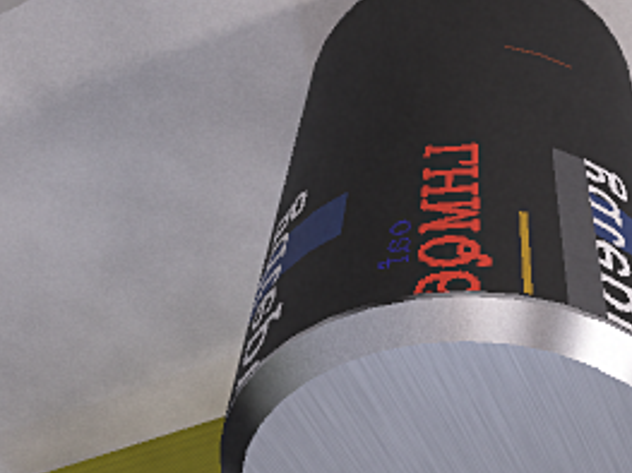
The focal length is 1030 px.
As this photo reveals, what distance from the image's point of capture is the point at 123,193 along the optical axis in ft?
0.877

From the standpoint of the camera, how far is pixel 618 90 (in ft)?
0.630

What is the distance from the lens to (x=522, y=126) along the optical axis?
163 mm

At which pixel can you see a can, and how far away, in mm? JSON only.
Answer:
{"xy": [469, 318], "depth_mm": 132}

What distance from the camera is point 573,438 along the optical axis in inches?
5.57

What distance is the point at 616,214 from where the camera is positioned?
0.154m

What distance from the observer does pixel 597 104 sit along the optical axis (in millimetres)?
178

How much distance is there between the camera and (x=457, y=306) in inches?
5.22
